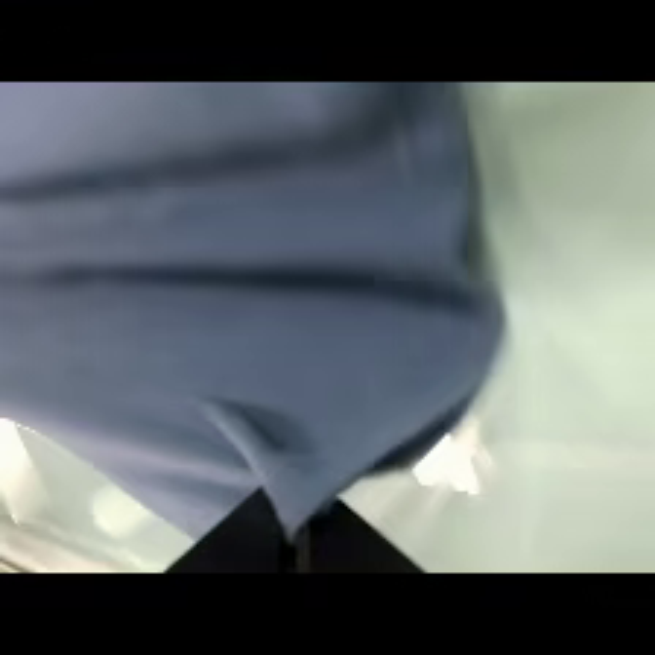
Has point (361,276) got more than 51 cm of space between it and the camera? No.
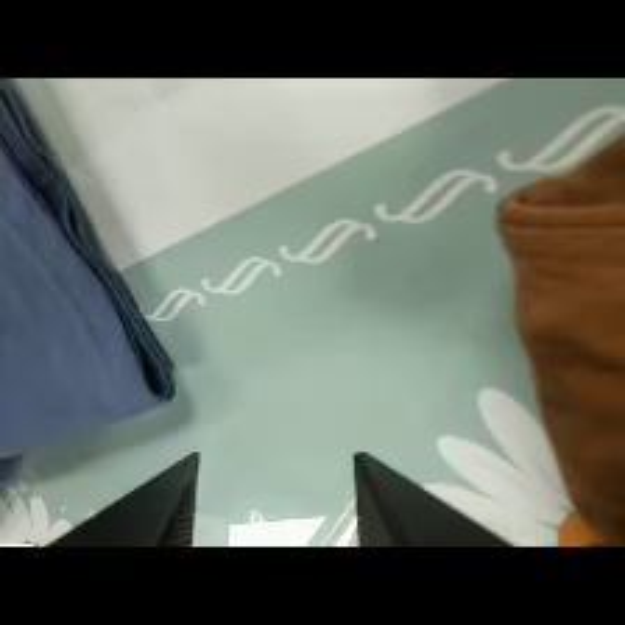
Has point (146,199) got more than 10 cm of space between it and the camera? Yes.
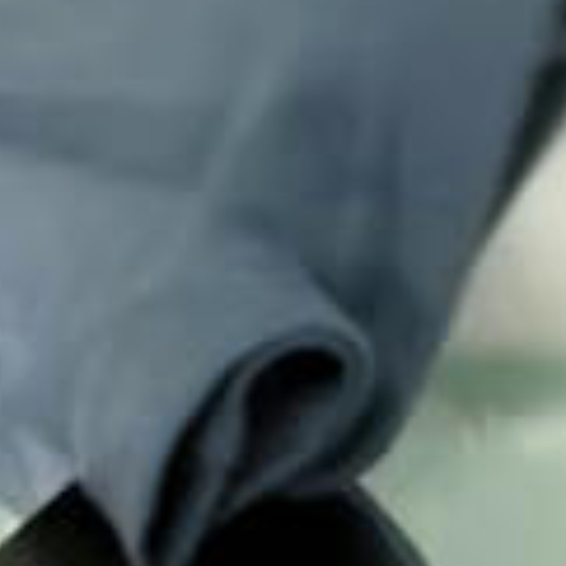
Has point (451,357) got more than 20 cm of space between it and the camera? Yes.
